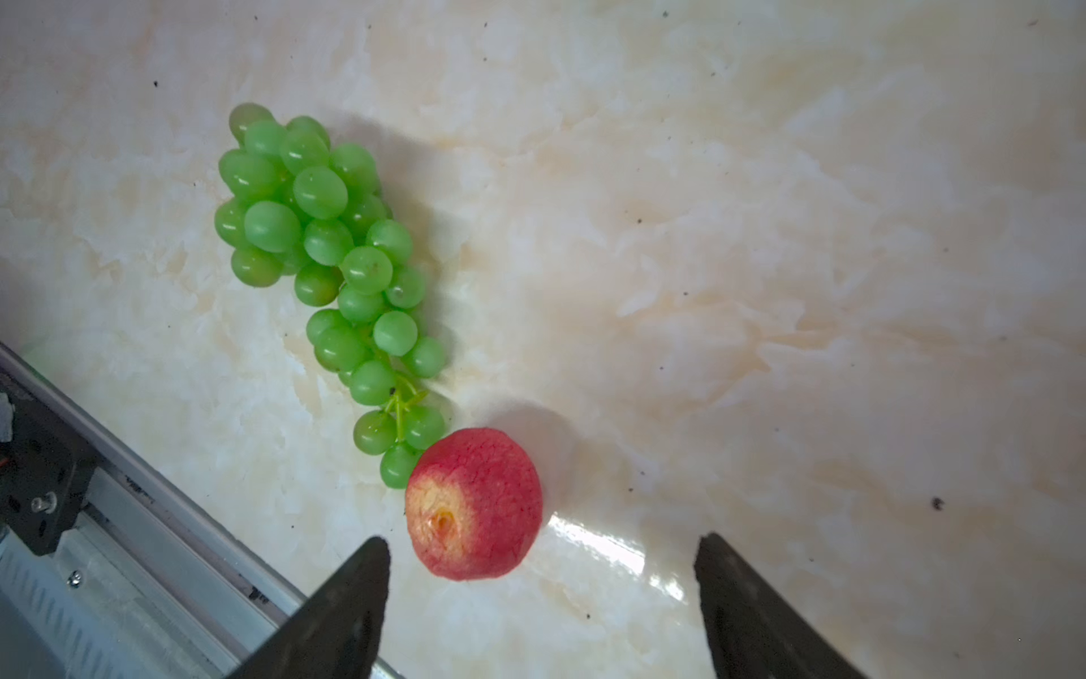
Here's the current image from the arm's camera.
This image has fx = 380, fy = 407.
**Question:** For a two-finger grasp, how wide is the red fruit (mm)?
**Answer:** 49

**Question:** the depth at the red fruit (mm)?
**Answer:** 130

